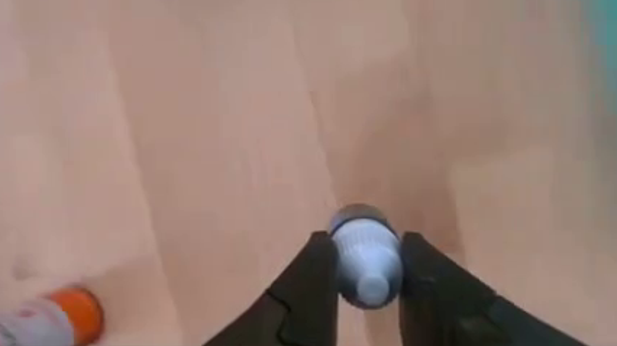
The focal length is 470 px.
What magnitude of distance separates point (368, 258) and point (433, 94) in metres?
0.118

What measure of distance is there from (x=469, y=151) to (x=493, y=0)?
6.0 centimetres

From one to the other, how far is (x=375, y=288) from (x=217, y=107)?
0.490 ft

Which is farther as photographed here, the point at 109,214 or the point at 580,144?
the point at 109,214

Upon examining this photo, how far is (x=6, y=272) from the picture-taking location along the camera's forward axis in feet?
0.853

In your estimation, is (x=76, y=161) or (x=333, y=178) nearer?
(x=333, y=178)

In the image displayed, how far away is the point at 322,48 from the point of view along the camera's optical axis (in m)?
0.206

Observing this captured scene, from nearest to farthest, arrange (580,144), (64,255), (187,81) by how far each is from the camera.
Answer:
(580,144) < (187,81) < (64,255)

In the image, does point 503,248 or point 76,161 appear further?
point 76,161

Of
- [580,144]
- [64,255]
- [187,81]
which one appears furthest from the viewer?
[64,255]

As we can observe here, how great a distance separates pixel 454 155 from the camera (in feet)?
0.633

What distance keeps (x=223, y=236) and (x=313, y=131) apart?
6.6cm

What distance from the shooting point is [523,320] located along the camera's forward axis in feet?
0.218

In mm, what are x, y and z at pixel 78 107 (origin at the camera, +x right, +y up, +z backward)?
(-116, 33, -242)

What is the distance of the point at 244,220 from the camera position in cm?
22.0

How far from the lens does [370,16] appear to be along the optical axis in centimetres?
20.0

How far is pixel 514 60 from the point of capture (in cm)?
18.5

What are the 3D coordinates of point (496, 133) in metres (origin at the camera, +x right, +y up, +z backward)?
(0.075, 0.016, -0.188)

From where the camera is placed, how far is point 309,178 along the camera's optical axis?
21.0 centimetres

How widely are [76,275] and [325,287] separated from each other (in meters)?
0.211

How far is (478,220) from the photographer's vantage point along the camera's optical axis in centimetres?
19.1

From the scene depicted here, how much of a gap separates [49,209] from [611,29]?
271mm

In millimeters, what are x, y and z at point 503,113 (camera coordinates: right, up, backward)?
(77, 24, -187)
